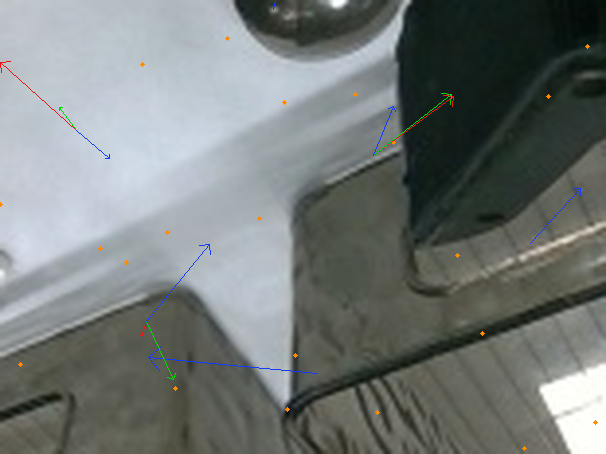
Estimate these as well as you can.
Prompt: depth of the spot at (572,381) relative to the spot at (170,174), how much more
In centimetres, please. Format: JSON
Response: {"answer_cm": 5.0}

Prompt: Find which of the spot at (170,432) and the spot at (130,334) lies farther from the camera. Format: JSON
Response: {"answer": "spot at (130,334)"}

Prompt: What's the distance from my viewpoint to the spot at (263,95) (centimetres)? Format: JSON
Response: {"answer_cm": 22.0}

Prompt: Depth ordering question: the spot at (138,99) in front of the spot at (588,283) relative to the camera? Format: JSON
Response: {"answer": false}

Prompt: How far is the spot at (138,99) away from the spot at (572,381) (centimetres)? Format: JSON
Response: {"answer_cm": 16.5}

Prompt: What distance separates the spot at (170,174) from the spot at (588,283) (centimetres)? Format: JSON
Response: {"answer_cm": 11.5}

